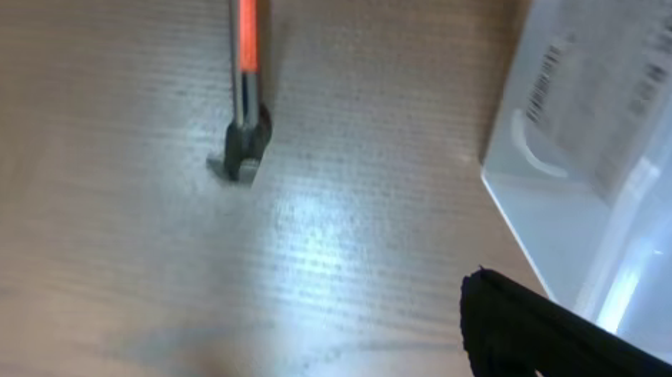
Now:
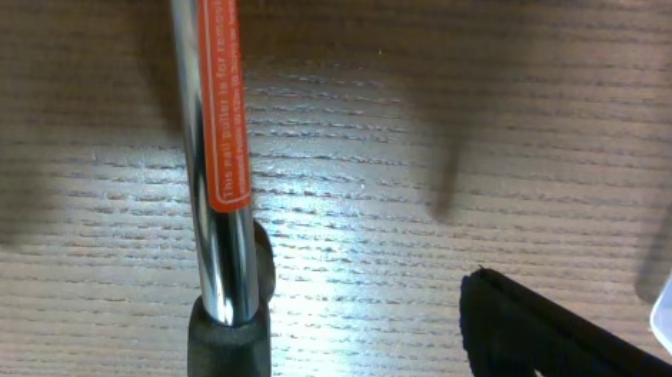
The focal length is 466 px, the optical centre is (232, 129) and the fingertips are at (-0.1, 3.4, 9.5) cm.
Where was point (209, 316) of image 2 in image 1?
[237, 122]
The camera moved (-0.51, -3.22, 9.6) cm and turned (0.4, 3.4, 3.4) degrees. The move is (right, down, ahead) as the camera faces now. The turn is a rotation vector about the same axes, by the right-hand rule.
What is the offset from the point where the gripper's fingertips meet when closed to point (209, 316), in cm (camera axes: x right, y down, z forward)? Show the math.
In image 1: (237, 122)
Lens distortion: small
Corrected for the turn = (237, 122) rotated by (-0.4, -3.4, -3.4) degrees = (209, 126)
Shift in y = 126 - 316 = -190 px
Pixels from centre = 126 - 129 = -3 px
Depth = (focal length * move down - pixels from centre * move ahead) / shift = (466 * (-3.22) - (-3) * 9.6) / (-190) = (-1500.52 - (-28.8)) / (-190) = -1471.72 / (-190) = 7.7 cm
Right of the camera = (x - centre x) * depth / focal length = (209 - 232) * 7.7 / 466 = -0.4 cm
Down from the camera = (y - centre y) * depth / focal length = (316 - 129) * 7.7 / 466 = 3.1 cm
From the fingertips = (right, down, depth) - fingertips = (-0.4, 3.1, 7.7) - (-0.1, 3.4, 9.5) = (-0.3, -0.3, -1.8) cm
Between the fingers? yes
